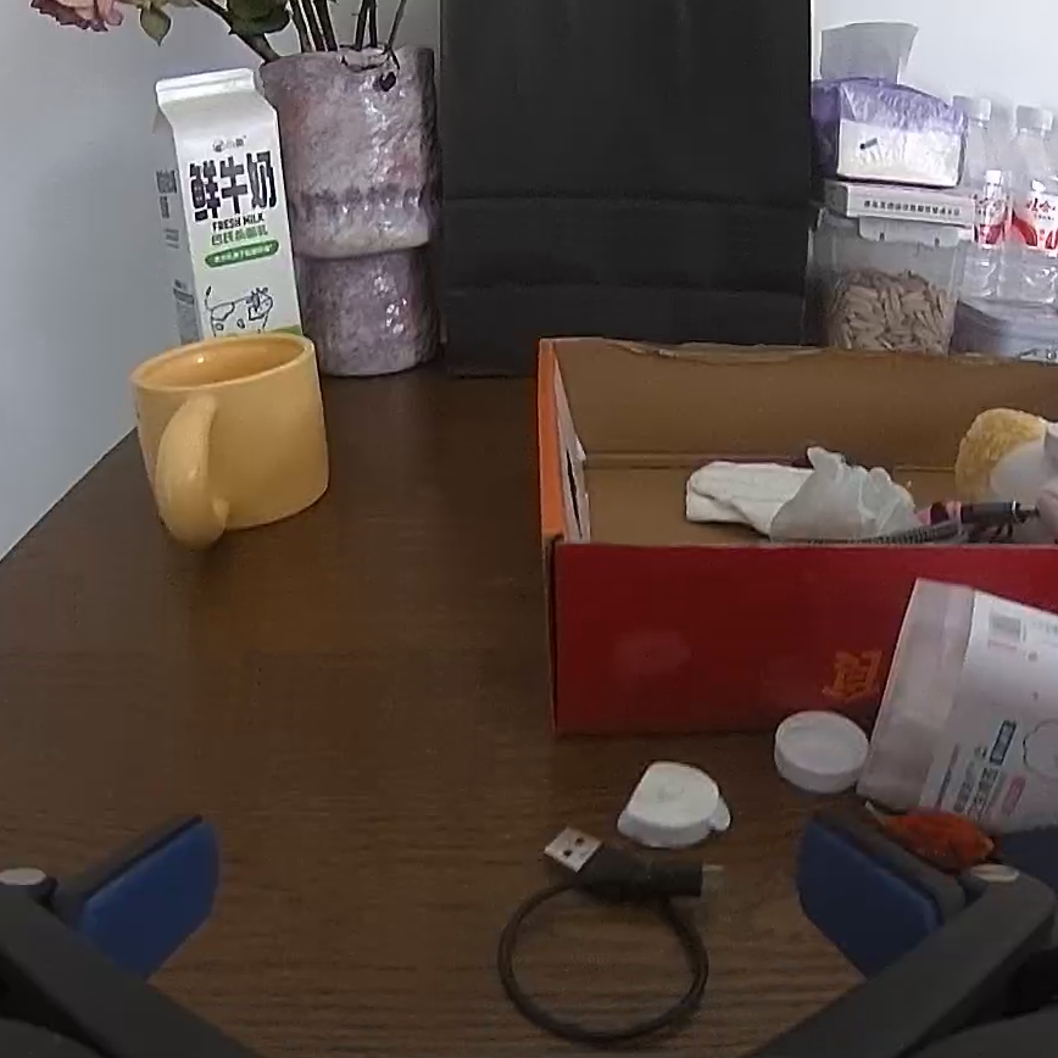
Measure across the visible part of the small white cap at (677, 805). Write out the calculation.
Physical size ≈ 2.9 cm
Edges: (625, 805), (727, 805)
Apparent size = 727 − 625 = 102 px
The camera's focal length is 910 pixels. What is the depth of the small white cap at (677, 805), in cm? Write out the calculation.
Distance from the camera = focal length × physical size ÷ apparent size = 910 × 2.9 ÷ 102 = 25.9 cm
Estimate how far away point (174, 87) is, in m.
0.50
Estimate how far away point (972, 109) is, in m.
0.58
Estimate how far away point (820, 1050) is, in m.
0.06
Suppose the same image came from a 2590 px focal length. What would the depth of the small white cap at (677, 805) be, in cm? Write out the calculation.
Distance from the camera = focal length × physical size ÷ apparent size = 2590 × 2.9 ÷ 102 = 73.6 cm
